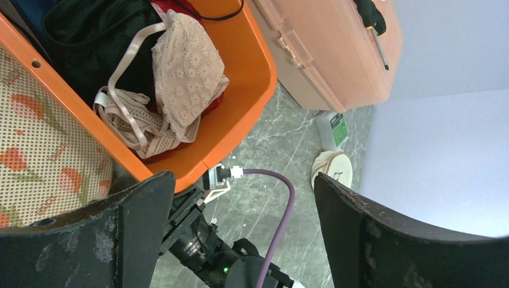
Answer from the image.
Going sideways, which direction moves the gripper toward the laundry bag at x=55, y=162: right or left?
left
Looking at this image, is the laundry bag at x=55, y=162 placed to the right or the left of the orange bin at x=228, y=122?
left
